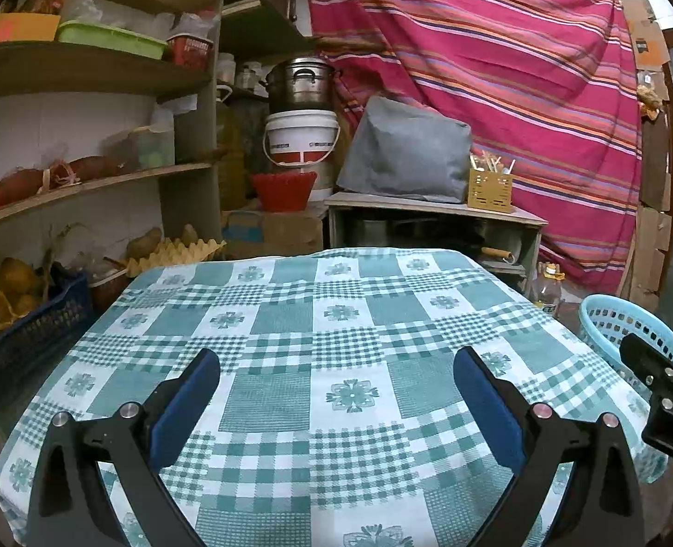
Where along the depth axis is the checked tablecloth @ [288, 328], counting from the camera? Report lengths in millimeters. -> I'd estimate 361 mm.
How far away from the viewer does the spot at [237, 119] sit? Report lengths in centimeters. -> Looks like 103.3 cm.
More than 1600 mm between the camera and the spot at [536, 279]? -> No
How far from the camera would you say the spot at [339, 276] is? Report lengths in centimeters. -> Roughly 51.0 cm from the viewpoint.
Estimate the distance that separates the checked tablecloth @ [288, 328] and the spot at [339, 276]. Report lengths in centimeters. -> Approximately 17.6 cm.
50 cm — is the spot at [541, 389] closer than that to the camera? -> Yes
